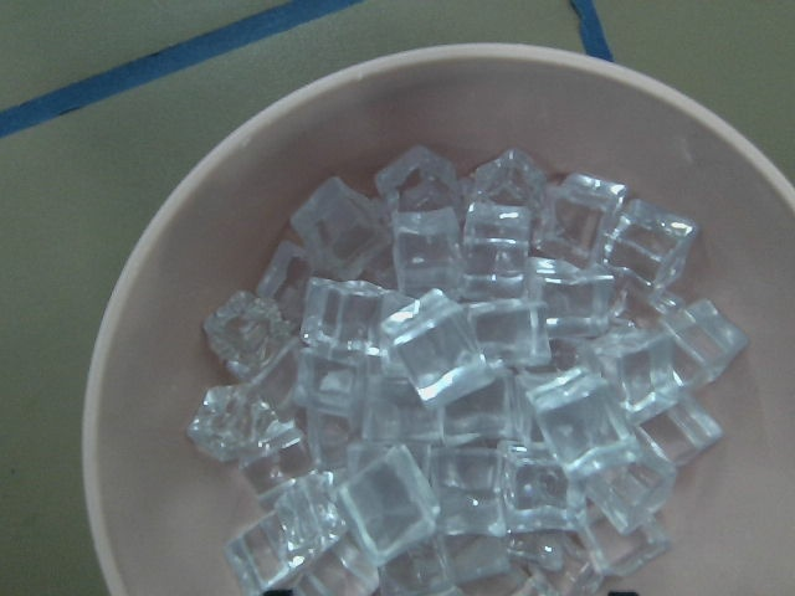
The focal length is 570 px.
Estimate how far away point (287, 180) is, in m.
0.170
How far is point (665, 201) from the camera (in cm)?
17.9
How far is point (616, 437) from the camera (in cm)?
15.4
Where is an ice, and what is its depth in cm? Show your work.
Position in the image: (429, 334)
Endpoints: (411, 304), (458, 396)
Span in the image = √((458 − 411)² + (396 − 304)²) = 103 px
Real span ≈ 2.9 cm
Distance = focal length × real span ÷ span in the image = 570 × 2.9 ÷ 103 = 16.0 cm
